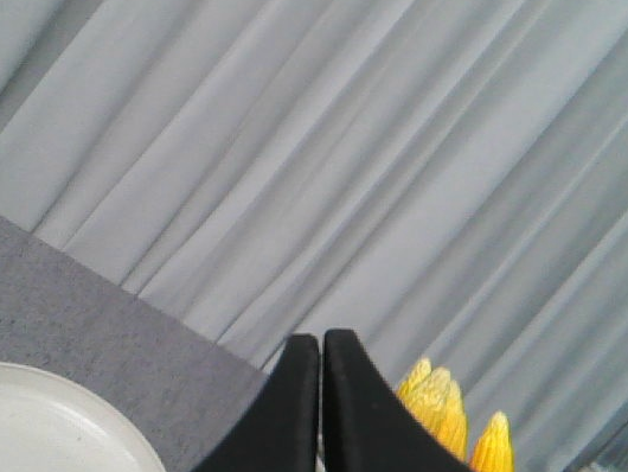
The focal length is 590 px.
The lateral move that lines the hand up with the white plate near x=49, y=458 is 0.19 m left.
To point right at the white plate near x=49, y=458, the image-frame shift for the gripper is down.
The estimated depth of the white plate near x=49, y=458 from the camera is 0.44 m.
